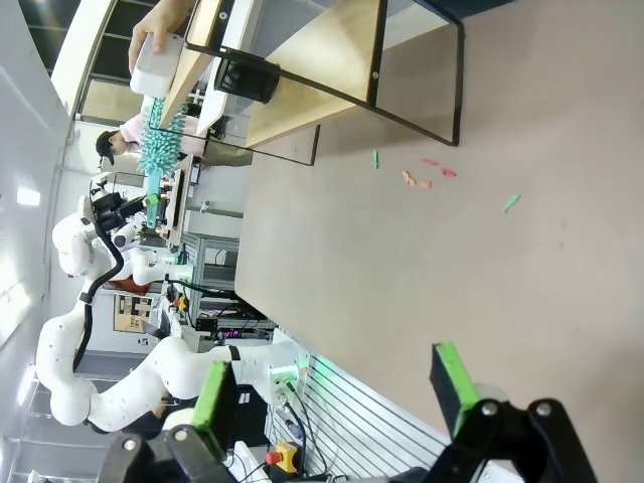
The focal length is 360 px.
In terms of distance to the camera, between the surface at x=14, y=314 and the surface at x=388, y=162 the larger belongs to the surface at x=14, y=314.
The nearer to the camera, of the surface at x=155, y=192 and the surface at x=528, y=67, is the surface at x=528, y=67.
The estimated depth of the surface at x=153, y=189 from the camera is 33.0 inches.
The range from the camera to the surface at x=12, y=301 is 111.6 inches.
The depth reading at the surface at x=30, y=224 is 125.6 inches.
